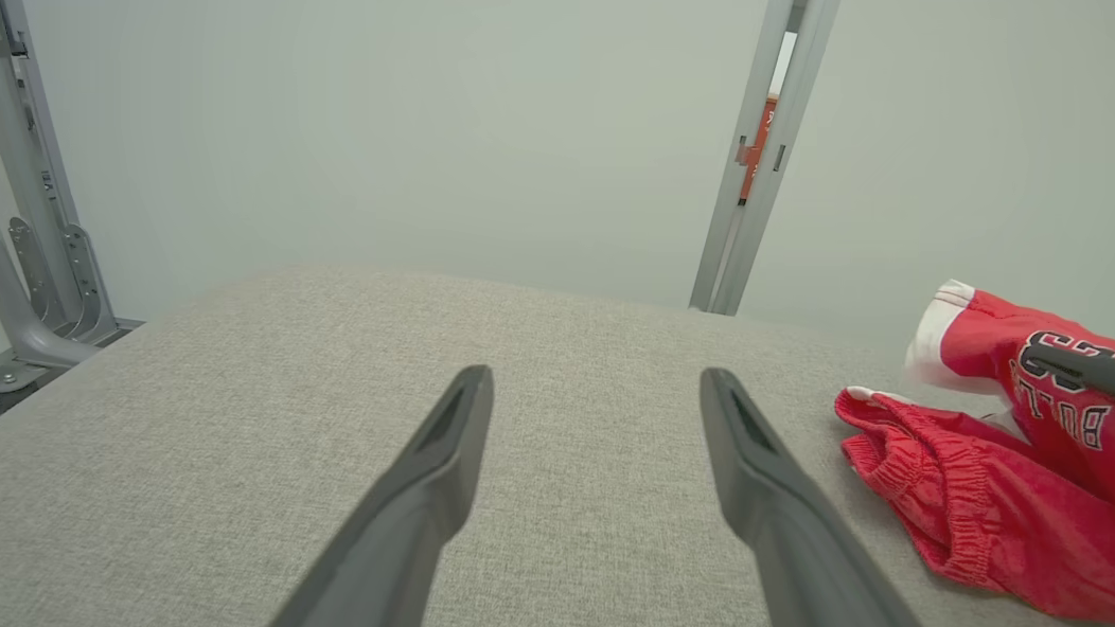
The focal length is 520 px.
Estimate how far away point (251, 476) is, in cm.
25.5
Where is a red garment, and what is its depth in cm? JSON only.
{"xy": [1081, 519], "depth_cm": 22.5}
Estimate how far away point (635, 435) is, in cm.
31.3
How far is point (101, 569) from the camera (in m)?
0.205
